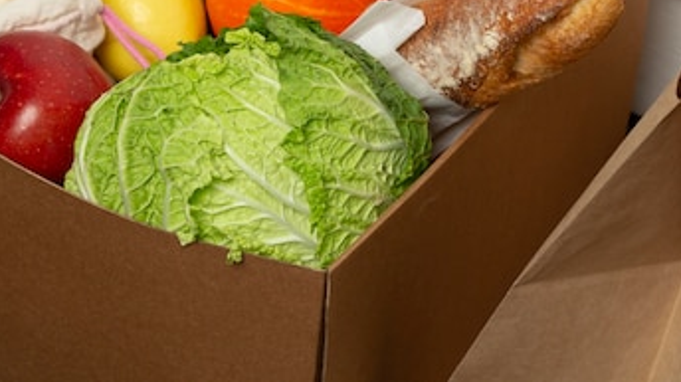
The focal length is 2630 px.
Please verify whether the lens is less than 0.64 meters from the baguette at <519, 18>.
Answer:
No.
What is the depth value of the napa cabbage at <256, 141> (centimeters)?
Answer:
It's roughly 119 centimeters from the lens.
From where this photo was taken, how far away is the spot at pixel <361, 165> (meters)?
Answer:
It's 1.20 meters away.
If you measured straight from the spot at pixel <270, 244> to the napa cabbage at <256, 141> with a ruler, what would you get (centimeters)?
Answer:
It's about 5 centimeters.
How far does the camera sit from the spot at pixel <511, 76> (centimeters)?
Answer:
About 123 centimeters from the camera.
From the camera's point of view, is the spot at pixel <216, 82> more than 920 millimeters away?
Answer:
Yes.
